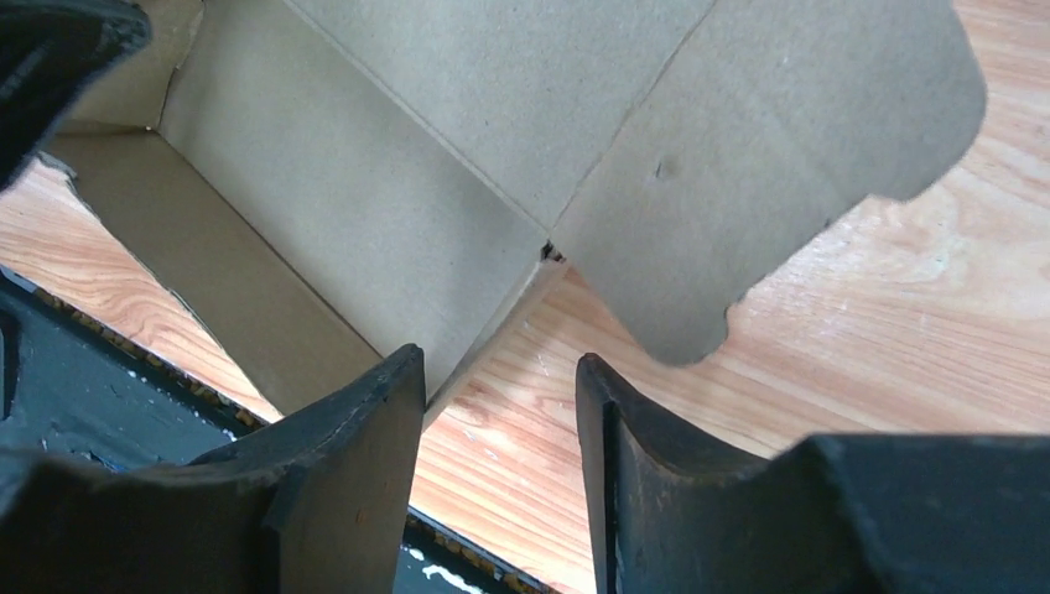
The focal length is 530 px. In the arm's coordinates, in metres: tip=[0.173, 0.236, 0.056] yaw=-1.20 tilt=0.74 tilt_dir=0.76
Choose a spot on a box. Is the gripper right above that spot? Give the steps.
Box: at (344, 155)
Spot straight below the gripper: (543, 321)
Gap right in the picture ≈ -0.077 m
Gap up in the picture ≈ 0.059 m
Picture right, in the arm's axes = (cos(yaw), sin(yaw)) = (cos(-1.20), sin(-1.20)) = (0.362, -0.932)
Picture up, in the arm's axes = (-sin(yaw), cos(yaw)) = (0.932, 0.362)
Move = gap right × picture right + gap up × picture up = -0.077 × (0.362, -0.932) + 0.059 × (0.932, 0.362) = (0.027, 0.093) m
Goal = tip + move = (0.173, 0.236) + (0.027, 0.093) = (0.200, 0.329) m
Length of the move = √(0.027² + 0.093²) = 0.097 m
Lined up (within 0.02 m)? 0.097 ≥ 0.02, so no
